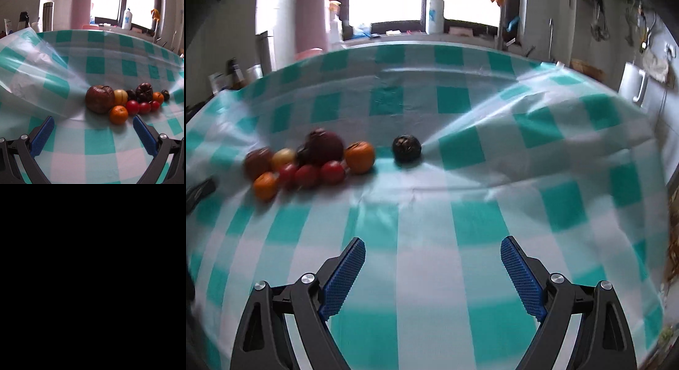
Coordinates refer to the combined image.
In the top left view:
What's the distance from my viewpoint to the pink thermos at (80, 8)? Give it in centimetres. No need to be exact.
Approx. 37 cm
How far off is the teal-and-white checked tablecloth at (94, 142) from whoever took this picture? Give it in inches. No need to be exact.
Approx. 6 in
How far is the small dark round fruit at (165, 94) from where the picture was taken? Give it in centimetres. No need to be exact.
Approx. 27 cm
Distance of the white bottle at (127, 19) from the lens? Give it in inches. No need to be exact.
Approx. 28 in
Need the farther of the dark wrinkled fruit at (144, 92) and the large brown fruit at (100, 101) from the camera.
The dark wrinkled fruit
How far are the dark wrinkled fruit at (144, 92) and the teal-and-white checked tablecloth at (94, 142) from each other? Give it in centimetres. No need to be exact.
Approx. 18 cm
